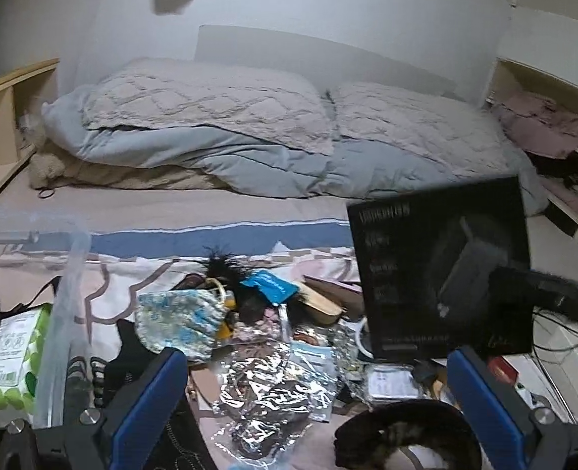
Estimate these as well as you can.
Given the spot at pixel (302, 68) and the cluttered bed at (267, 219), return the one farther from the camera.
a: the spot at pixel (302, 68)
b: the cluttered bed at (267, 219)

a: the spot at pixel (302, 68)

Please report the distance between the lens and the spot at pixel (220, 371).
a: 0.55 m
b: 0.35 m

b: 0.35 m

Seen from the camera, which is farther off, the dark furry headband at (411, 466) or the spot at pixel (75, 265)?
a: the dark furry headband at (411, 466)
b: the spot at pixel (75, 265)

a: the dark furry headband at (411, 466)

